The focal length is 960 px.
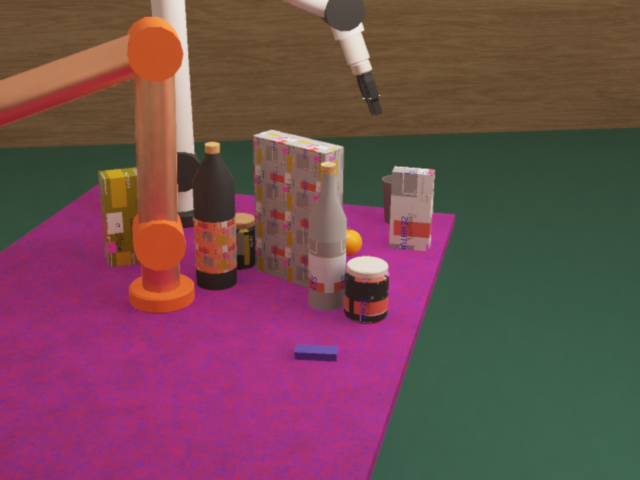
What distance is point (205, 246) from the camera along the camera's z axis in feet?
6.596

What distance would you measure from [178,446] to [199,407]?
116mm

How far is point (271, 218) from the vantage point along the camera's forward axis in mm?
2068

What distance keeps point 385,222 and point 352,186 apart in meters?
2.477

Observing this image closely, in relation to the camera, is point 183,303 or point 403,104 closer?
point 183,303

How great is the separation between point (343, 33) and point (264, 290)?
714 mm

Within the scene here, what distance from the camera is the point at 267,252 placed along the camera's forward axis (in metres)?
2.107

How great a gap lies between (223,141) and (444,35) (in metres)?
1.428

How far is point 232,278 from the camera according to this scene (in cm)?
205.6

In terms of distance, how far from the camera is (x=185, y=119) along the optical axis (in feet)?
7.564

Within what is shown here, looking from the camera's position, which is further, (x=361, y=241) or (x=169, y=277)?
(x=361, y=241)

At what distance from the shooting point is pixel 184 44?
2.248 metres

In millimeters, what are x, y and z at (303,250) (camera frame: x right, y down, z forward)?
(-35, 22, 2035)

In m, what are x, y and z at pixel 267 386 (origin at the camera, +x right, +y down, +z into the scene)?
(-0.092, 0.257, 1.685)

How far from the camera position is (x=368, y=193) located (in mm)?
4795

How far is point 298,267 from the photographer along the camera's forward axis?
2059 millimetres

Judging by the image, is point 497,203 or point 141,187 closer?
point 141,187

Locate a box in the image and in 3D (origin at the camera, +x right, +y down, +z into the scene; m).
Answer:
[288, 200], at (-0.066, -0.083, 2.020)
